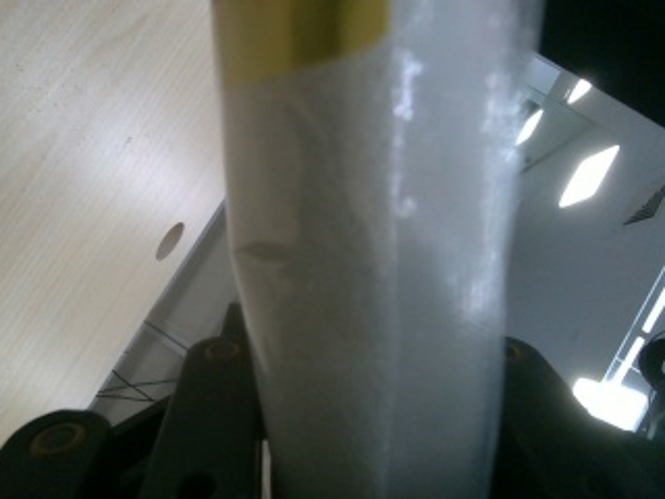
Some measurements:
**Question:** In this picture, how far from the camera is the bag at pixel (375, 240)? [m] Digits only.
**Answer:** 0.060

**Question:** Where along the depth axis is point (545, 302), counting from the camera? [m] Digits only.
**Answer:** 2.882

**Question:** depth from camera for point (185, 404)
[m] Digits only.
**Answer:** 0.063

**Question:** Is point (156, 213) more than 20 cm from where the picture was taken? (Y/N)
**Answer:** Y

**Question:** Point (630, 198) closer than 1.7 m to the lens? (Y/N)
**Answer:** N

